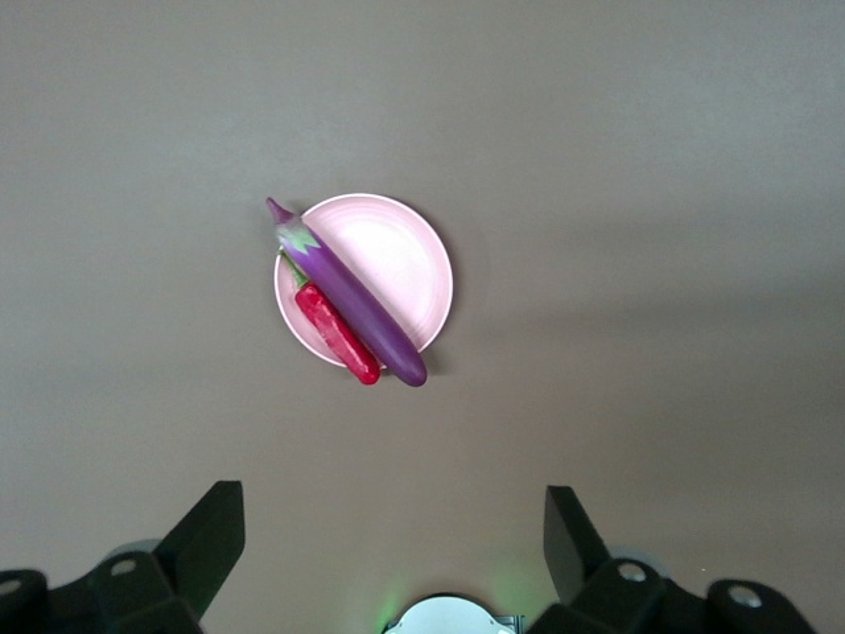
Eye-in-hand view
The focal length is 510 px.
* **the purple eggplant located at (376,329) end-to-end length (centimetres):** 25.0
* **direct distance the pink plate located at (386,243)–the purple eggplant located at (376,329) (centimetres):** 10.1
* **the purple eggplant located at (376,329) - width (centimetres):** 3.8
